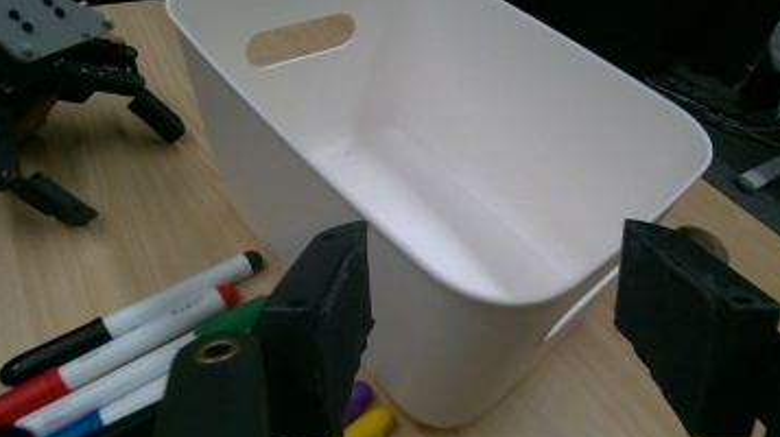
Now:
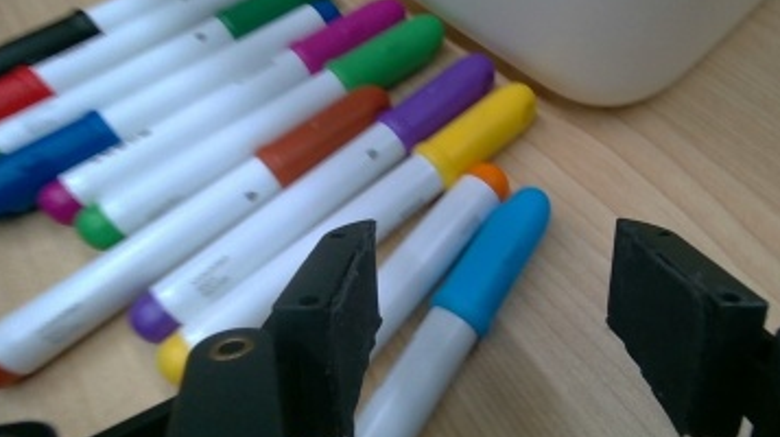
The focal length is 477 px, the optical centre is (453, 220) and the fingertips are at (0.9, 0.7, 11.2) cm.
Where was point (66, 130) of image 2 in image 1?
[74, 426]
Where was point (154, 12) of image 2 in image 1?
[151, 322]
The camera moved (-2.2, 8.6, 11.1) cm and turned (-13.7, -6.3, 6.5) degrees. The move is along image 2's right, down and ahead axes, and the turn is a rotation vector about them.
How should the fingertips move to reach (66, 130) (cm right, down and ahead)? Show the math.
Match in image 1: (74, 426)
Lens distortion: small
Corrected for the turn = (74, 426) rotated by (13.7, 6.3, -6.5) degrees = (192, 324)
Disparity in y = 324 - 130 = 194 px
Pixels from centre = 324 - 220 = 104 px
Depth = (focal length * move down - pixels from centre * move ahead) / disparity = (477 * 8.6 - 104 * 11.1) / 194 = (4102.2 - 1154.4) / 194 = 2947.8 / 194 = 15.2 cm
Right of the camera ≈ -12.5 cm
Down from the camera ≈ -2.9 cm
From the fingertips = (right, down, depth) - fingertips = (-12.5, -2.9, 15.2) - (0.9, 0.7, 11.2) = (-13.4, -3.6, 4.0) cm
Between the fingers? no
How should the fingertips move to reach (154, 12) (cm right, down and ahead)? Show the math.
Match in image 1: (151, 322)
Lens distortion: small
Corrected for the turn = (151, 322) rotated by (13.7, 6.3, -6.5) degrees = (233, 232)
Disparity in y = 232 - 12 = 220 px
Pixels from centre = 232 - 220 = 12 px
Depth = (focal length * move down - pixels from centre * move ahead) / disparity = (477 * 8.6 - 12 * 11.1) / 220 = (4102.2 - 133.2) / 220 = 3969 / 220 = 18.0 cm
Right of the camera ≈ -11.5 cm
Down from the camera ≈ -8.0 cm
From the fingertips = (right, down, depth) - fingertips = (-11.5, -8.0, 18.0) - (0.9, 0.7, 11.2) = (-12.4, -8.7, 6.8) cm
Between the fingers? no
